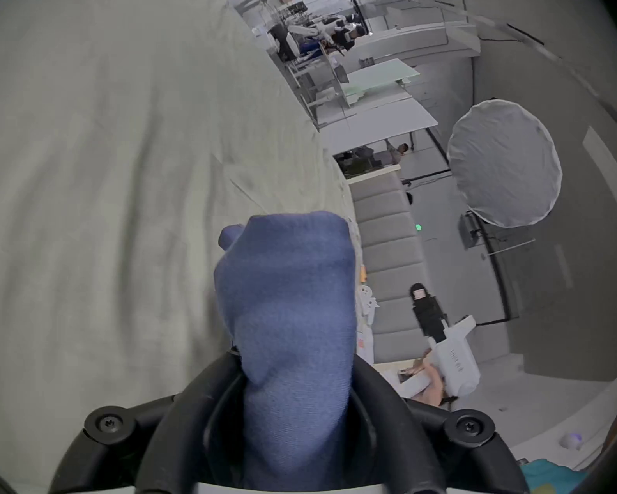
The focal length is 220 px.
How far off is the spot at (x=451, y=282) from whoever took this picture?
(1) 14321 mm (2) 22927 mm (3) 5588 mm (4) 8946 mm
3
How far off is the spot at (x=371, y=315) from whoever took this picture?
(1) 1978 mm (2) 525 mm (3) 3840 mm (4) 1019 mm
4
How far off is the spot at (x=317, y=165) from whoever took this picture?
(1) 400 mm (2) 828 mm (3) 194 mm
2
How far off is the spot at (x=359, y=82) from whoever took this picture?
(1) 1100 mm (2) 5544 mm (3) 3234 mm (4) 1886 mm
3
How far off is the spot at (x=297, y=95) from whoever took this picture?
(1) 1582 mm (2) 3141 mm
2
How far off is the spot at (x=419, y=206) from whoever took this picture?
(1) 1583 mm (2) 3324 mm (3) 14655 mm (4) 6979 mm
4
